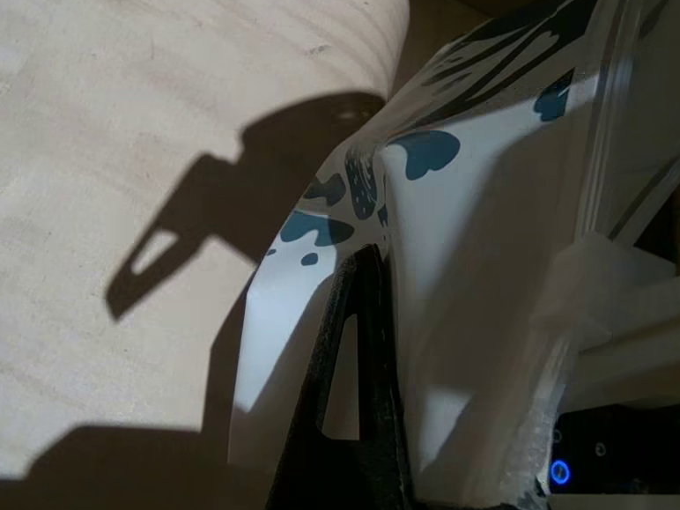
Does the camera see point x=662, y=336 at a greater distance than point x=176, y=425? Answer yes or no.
yes
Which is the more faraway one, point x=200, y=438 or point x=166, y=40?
point x=166, y=40
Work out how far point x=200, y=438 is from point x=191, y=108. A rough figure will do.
approx. 11 centimetres
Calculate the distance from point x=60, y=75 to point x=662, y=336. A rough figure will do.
approx. 28 centimetres
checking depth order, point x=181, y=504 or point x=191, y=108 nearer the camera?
point x=181, y=504
